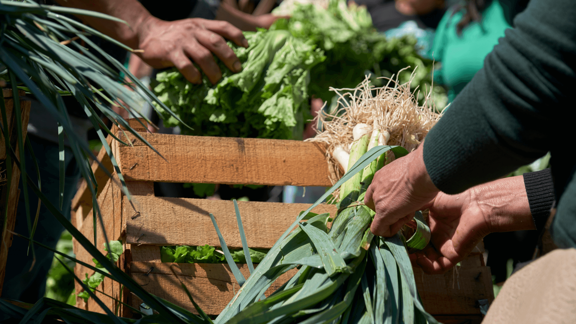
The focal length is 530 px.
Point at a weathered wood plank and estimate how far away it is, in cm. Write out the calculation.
Location: (225, 287)
Edges: (130, 273), (490, 293)
Apparent size = sqrt((490 - 130)^2 + (293 - 273)^2) = 361 px
Actual size: about 45.2 cm
Distance from the camera = focal length * actual size / apparent size = 530 * 45.2 / 361 = 66.4 cm
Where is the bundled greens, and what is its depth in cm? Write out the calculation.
Location: (246, 91)
Edges: (162, 116), (322, 60)
Apparent size = sqrt((322 - 162)^2 + (116 - 60)^2) = 170 px
Actual size: about 27.0 cm
Distance from the camera = focal length * actual size / apparent size = 530 * 27.0 / 170 = 84.2 cm
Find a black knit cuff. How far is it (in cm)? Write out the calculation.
Location: (540, 195)
Edges: (538, 171), (541, 230)
Apparent size = sqrt((541 - 538)^2 + (230 - 171)^2) = 59 px
Actual size: about 6.8 cm
Distance from the camera = focal length * actual size / apparent size = 530 * 6.8 / 59 = 61.1 cm
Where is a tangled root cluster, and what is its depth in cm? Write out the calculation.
Location: (377, 114)
Edges: (306, 139), (432, 103)
Apparent size = sqrt((432 - 306)^2 + (139 - 103)^2) = 131 px
Actual size: about 18.2 cm
Distance from the camera = focal length * actual size / apparent size = 530 * 18.2 / 131 = 73.6 cm
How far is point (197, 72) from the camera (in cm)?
81.0
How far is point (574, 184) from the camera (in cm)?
42.1
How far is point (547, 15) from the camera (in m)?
0.42
